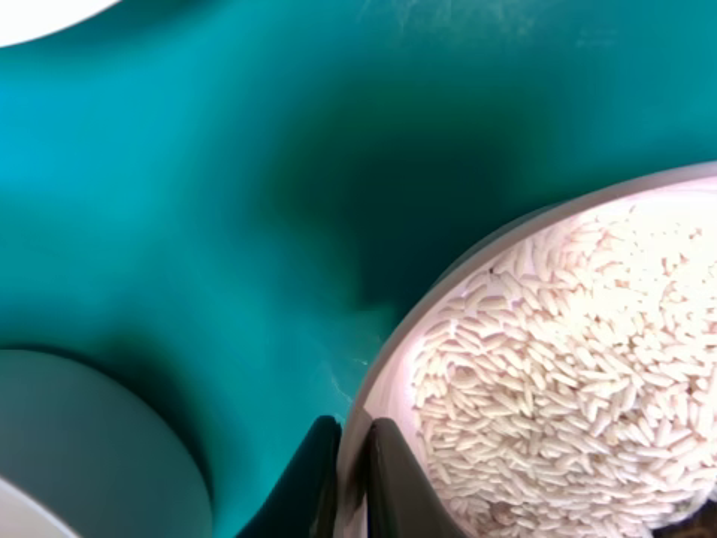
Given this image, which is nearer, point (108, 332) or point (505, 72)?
point (505, 72)

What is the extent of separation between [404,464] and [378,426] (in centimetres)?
1.3

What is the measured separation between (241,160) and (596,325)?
8.4cm

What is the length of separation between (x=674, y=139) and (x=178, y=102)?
4.16 inches

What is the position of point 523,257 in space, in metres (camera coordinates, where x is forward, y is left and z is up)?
(0.096, -0.032, 0.002)

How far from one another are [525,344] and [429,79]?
58 mm

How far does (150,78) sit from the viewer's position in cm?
10.8

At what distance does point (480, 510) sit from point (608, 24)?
0.105m

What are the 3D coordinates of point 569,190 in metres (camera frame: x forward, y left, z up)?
(0.103, -0.045, 0.017)

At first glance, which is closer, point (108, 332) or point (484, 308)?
point (484, 308)

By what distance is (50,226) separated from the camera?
4.88 inches

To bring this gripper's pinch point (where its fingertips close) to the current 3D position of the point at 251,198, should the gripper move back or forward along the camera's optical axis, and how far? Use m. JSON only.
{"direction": "forward", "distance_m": 0.019}

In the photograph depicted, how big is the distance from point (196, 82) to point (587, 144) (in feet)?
0.279

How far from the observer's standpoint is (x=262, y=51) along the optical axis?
103mm

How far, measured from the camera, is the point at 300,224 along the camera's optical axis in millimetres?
114

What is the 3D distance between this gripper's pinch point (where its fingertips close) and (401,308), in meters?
0.036

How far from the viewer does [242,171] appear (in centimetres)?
11.2

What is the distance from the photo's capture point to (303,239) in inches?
4.54

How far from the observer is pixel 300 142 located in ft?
0.354

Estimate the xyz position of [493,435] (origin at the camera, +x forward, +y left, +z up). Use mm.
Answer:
(106, -29, -36)

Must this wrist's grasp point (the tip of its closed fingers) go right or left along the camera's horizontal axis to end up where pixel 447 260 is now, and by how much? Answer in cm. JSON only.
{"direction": "right", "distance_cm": 2.2}

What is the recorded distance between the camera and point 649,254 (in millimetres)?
92

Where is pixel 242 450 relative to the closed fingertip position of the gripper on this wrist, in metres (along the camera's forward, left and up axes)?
(0.044, 0.032, -0.018)

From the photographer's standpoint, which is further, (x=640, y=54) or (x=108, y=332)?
(x=108, y=332)

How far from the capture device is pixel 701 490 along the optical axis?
0.339 feet
